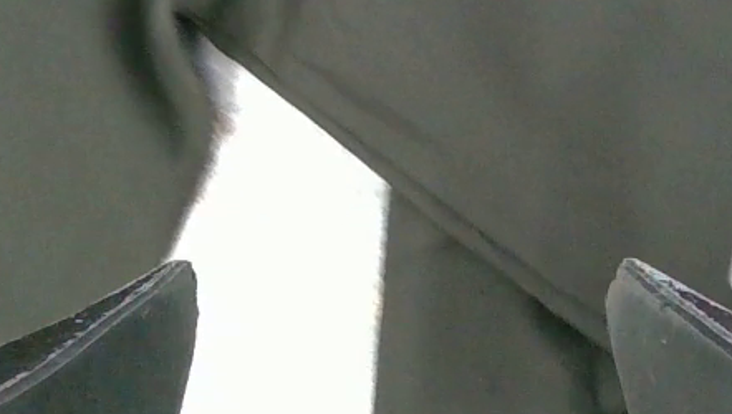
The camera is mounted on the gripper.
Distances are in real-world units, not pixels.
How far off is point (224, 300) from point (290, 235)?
3.6 centimeters

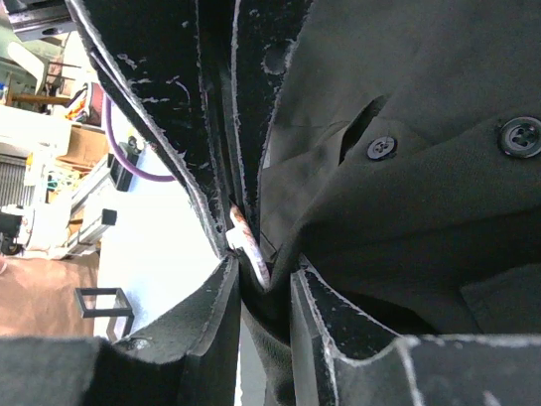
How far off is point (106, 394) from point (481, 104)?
21.1 centimeters

